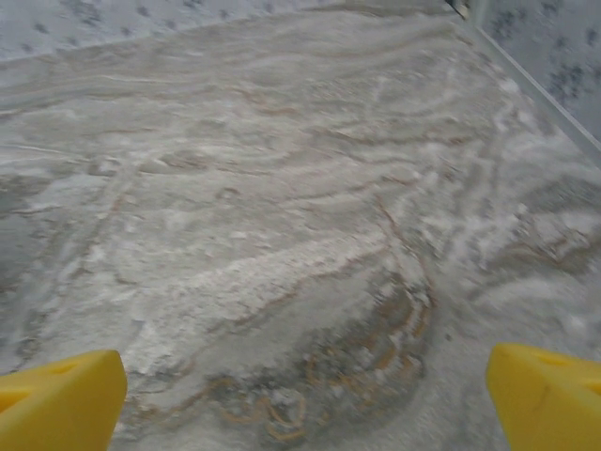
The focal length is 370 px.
Pixel (401, 120) vs pixel (377, 306), which is nearer the lens?
pixel (377, 306)
Say which is nearer to the lens: pixel (136, 90) or pixel (411, 112).
Pixel (411, 112), it seems.
Between pixel (29, 213) and pixel (433, 402), which is nearer the lens?
Pixel (433, 402) sits closer.
7.1 inches — is pixel (69, 160) closer than that to the camera?
no
Give me the direct distance from pixel (401, 120) to pixel (433, 402).
Roughly 7.6 inches.
